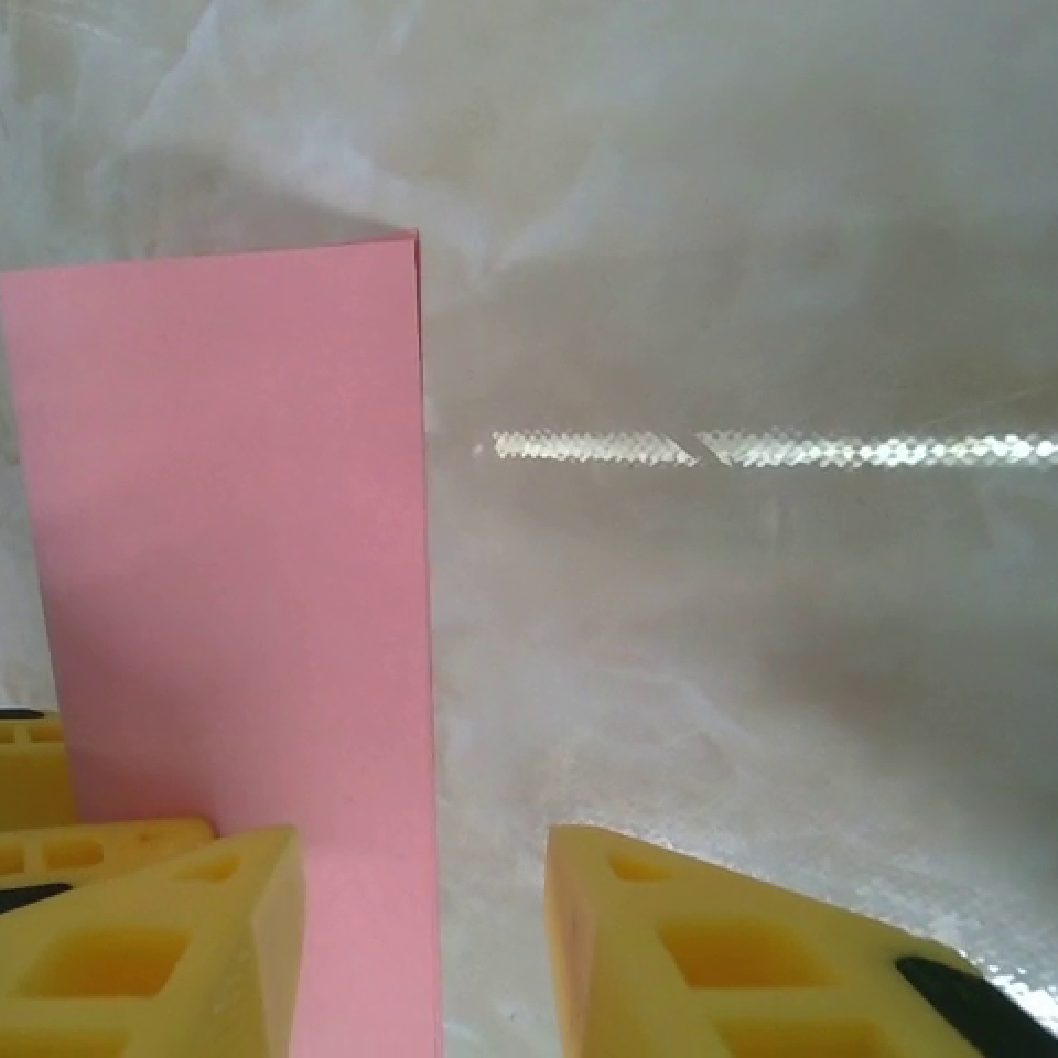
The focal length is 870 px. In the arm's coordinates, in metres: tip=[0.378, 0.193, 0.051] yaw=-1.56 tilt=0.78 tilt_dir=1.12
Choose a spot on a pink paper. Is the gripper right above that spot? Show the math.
Pink paper: pixel (223, 549)
Spot straight below the gripper: (618, 754)
Offset right in the picture ≈ -0.070 m
Offset up in the picture ≈ 0.025 m
Picture right, in the arm's axes = (cos(yaw), sin(yaw)) = (cos(-1.56), sin(-1.56)) = (0.011, -1.000)
Picture up, in the arm's axes = (-sin(yaw), cos(yaw)) = (1.000, 0.011)
Move = offset right × picture right + offset up × picture up = -0.070 × (0.011, -1.000) + 0.025 × (1.000, 0.011) = (0.024, 0.070) m
Target = tip + move = (0.378, 0.193) + (0.024, 0.070) = (0.402, 0.263) m
Distance to move = √(0.024² + 0.070²) = 0.074 m
Lined up (within 0.02 m)? 0.074 ≥ 0.02, so no
